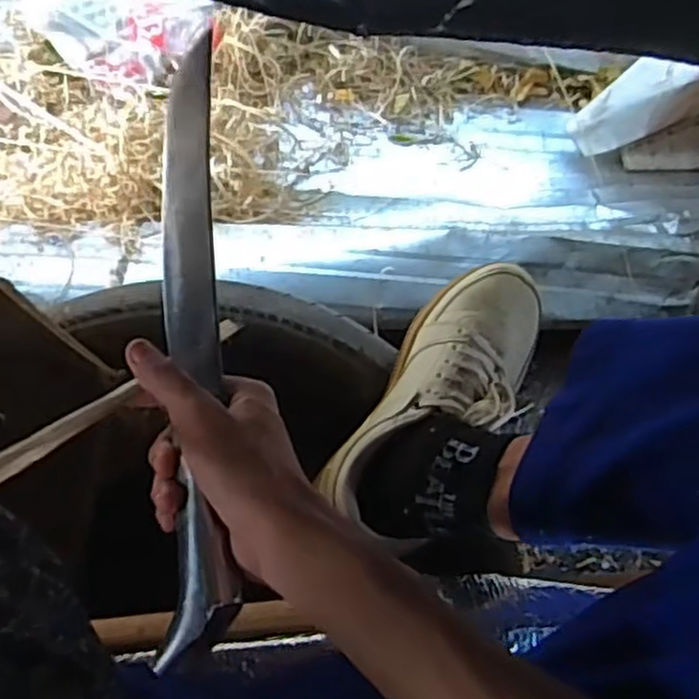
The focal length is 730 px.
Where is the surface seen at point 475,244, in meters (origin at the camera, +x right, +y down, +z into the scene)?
(0.158, -0.132, 0.922)

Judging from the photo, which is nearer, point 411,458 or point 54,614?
point 54,614

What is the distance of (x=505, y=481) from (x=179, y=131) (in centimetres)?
30.8

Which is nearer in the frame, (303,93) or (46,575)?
(46,575)

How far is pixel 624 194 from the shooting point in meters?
0.998

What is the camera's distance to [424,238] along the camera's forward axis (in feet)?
3.018

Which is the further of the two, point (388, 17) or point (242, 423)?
point (388, 17)

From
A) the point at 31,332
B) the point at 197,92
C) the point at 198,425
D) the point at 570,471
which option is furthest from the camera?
the point at 31,332

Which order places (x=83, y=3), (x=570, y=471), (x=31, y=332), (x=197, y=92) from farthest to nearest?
(x=83, y=3) → (x=31, y=332) → (x=197, y=92) → (x=570, y=471)

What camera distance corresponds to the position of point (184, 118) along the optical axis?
0.482 meters

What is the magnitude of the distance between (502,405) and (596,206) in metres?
0.553

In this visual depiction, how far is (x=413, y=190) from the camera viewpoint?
1.001 metres

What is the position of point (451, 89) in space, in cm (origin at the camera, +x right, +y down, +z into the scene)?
(14.6, -37.0, 104.8)

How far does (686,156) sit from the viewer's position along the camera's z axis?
100.6 centimetres

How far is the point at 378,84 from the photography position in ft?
3.324

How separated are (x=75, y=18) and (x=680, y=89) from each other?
0.720m

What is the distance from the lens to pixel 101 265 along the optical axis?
88.1 centimetres

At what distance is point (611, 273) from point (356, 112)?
40.5 centimetres

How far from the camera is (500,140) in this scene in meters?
1.049

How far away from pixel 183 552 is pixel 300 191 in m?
0.696

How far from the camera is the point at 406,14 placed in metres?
0.526

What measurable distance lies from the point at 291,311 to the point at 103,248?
361 millimetres

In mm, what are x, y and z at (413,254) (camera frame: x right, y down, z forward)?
(80, -119, 916)
